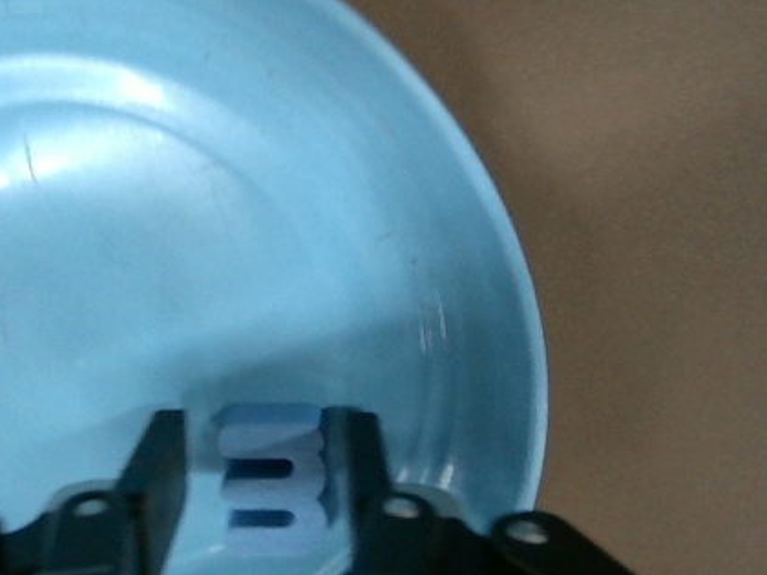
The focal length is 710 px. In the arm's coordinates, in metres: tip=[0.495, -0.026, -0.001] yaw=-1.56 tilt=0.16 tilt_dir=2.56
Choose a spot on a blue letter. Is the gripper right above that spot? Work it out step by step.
Blue letter: pixel (269, 480)
Going straight down, the gripper lands at: (262, 477)
Gap right in the image ≈ 0.003 m
Gap up in the image ≈ 0.004 m
Image right, in the arm's axes = (cos(yaw), sin(yaw)) = (cos(-1.56), sin(-1.56)) = (0.011, -1.000)
Image up, in the arm's axes = (-sin(yaw), cos(yaw)) = (1.000, 0.011)
Move = gap right × image right + gap up × image up = 0.003 × (0.011, -1.000) + 0.004 × (1.000, 0.011) = (0.004, -0.003) m
Target = tip + move = (0.495, -0.026) + (0.004, -0.003) = (0.499, -0.029) m
Length of the move = √(0.004² + (-0.003)²) = 0.005 m
Lined up (within 0.02 m)? 0.005 < 0.02, so yes
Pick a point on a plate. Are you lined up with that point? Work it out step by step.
Plate: pixel (83, 223)
Going straight down, the gripper lands at: (262, 477)
Gap right in the image ≈ -0.036 m
Gap up in the image ≈ 0.061 m
Image right, in the arm's axes = (cos(yaw), sin(yaw)) = (cos(-1.56), sin(-1.56)) = (0.011, -1.000)
Image up, in the arm's axes = (-sin(yaw), cos(yaw)) = (1.000, 0.011)
Move = gap right × image right + gap up × image up = -0.036 × (0.011, -1.000) + 0.061 × (1.000, 0.011) = (0.061, 0.037) m
Target = tip + move = (0.495, -0.026) + (0.061, 0.037) = (0.556, 0.011) m
Length of the move = √(0.061² + 0.037²) = 0.071 m
Lined up (within 0.02 m)? 0.071 ≥ 0.02, so no
